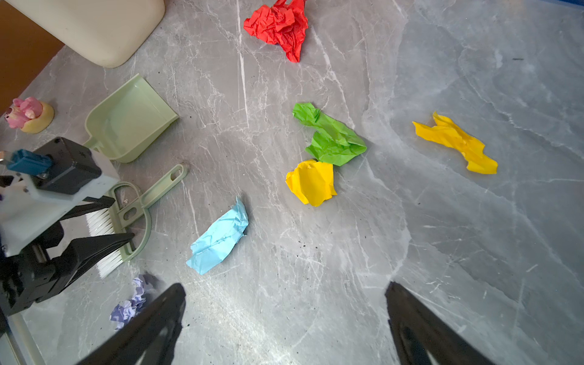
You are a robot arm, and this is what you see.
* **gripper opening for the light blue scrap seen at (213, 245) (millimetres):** 37
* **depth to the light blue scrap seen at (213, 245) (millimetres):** 239
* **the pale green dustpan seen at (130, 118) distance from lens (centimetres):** 34
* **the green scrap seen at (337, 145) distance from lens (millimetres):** 247
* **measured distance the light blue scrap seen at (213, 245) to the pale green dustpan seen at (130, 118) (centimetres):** 26
